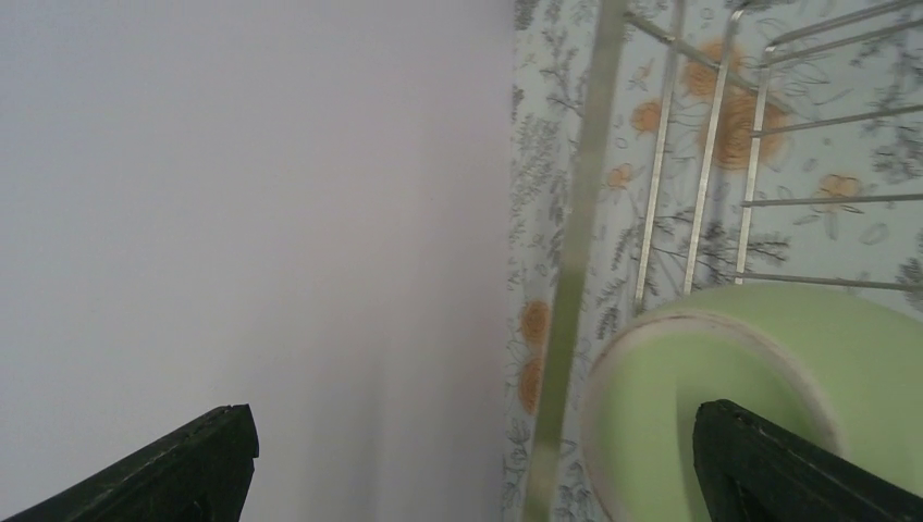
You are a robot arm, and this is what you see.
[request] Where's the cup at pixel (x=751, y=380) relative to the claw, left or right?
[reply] Right.
